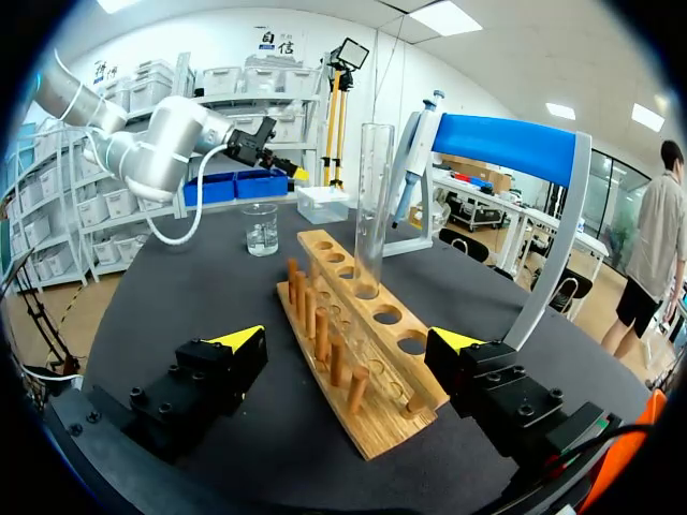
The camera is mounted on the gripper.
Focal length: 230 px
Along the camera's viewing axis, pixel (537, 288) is 6.6 inches out.
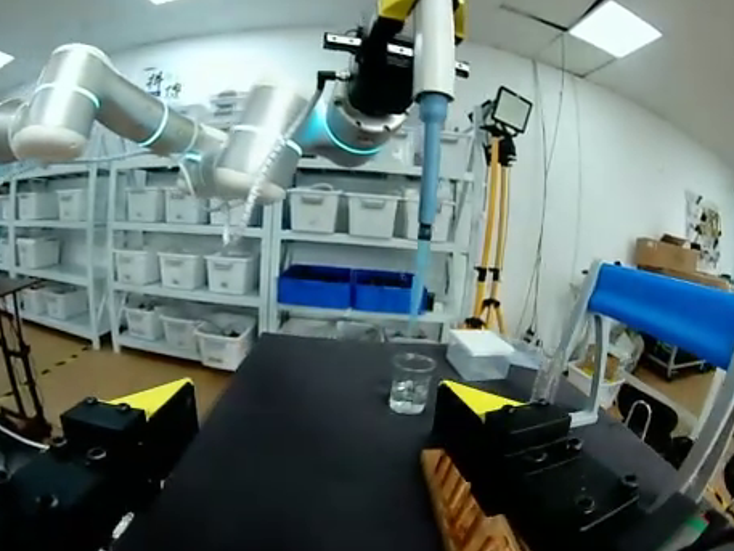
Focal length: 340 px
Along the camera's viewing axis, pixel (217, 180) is 15.6 inches out.
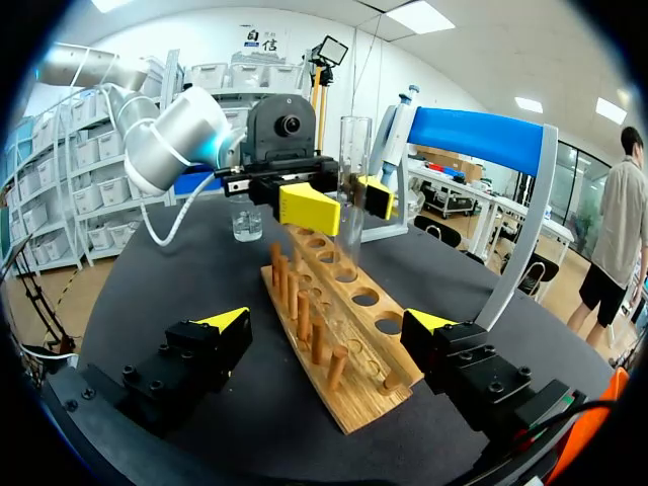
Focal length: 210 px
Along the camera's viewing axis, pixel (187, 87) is 48.5 inches out.
